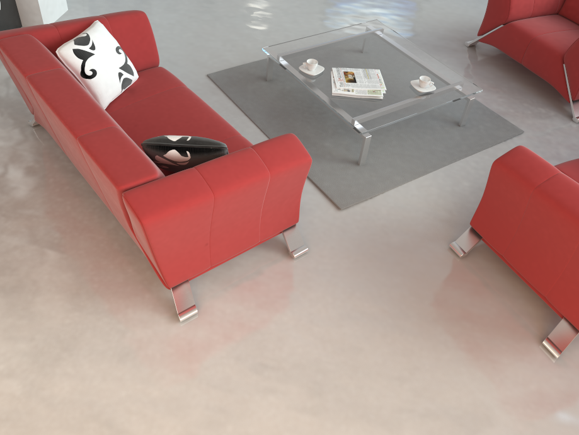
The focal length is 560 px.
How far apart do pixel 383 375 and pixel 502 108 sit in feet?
8.59

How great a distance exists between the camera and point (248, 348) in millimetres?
2634

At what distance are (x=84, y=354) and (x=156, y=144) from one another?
102 centimetres

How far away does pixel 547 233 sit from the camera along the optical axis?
8.79 ft

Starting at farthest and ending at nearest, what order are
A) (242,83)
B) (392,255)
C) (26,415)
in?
(242,83) → (392,255) → (26,415)

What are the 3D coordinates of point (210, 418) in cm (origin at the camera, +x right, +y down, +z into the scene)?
(-34, 86, 238)

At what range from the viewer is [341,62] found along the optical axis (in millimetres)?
4027

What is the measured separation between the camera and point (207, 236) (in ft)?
8.57

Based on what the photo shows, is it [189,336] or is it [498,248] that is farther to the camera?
[498,248]

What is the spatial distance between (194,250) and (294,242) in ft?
2.13

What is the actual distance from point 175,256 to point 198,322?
0.38m

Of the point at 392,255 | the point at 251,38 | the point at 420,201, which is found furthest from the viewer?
the point at 251,38

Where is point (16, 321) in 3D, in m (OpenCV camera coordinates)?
(-1.29, 0.49, 2.63)

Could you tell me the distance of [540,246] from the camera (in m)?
2.76

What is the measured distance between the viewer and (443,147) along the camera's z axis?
12.8ft

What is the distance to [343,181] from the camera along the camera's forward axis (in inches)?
139

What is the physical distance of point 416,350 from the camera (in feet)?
8.89

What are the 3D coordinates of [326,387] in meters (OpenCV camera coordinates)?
(0.17, 0.77, 2.53)

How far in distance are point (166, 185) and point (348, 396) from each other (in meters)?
1.23

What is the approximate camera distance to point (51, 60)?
2913mm

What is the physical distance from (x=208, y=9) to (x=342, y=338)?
357cm

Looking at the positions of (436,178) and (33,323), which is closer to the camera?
(33,323)
